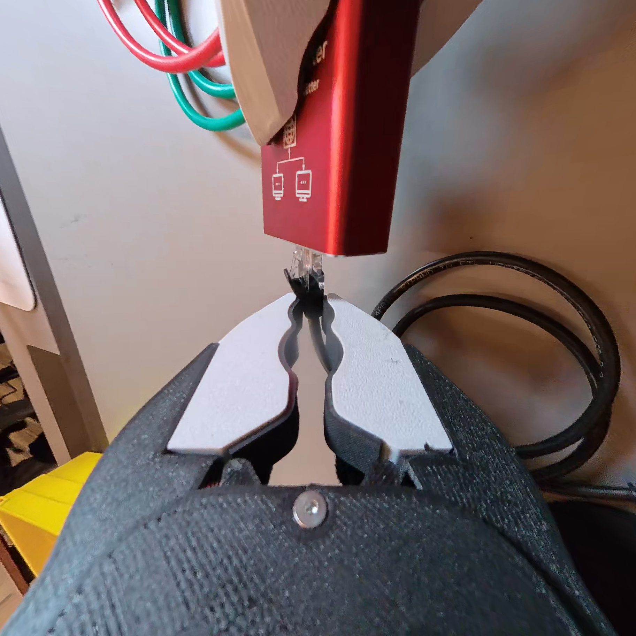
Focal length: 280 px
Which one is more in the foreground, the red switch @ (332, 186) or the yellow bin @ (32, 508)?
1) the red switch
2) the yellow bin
1
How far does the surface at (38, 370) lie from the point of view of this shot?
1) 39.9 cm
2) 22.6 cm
1
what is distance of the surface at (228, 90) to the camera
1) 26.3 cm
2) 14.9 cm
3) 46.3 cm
2
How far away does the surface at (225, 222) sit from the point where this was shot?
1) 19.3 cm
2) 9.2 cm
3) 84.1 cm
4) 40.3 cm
1
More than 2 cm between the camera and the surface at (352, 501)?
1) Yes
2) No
1
